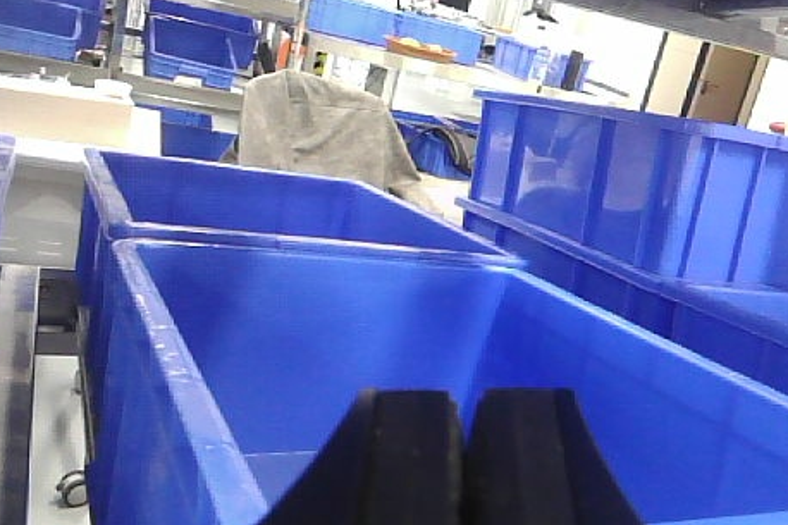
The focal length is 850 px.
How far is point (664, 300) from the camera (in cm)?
78.1
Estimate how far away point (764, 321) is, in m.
0.68
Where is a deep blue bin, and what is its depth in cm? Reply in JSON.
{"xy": [680, 197], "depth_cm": 78.8}
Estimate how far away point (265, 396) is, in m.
0.64
